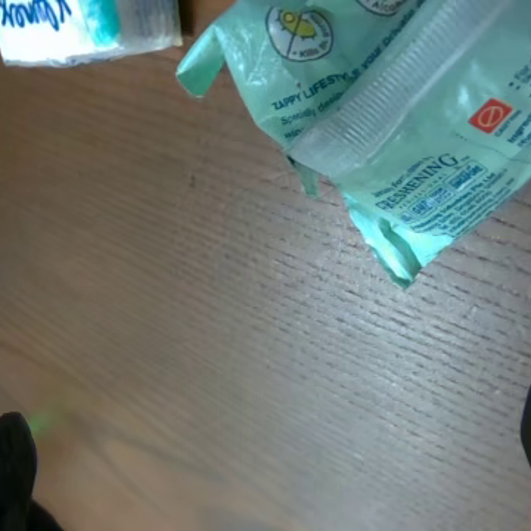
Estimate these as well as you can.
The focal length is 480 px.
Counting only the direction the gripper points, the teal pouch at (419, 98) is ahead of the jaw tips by 0.006 m.
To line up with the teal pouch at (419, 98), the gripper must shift right.
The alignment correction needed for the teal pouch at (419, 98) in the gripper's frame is 0.025 m right and 0.064 m up.
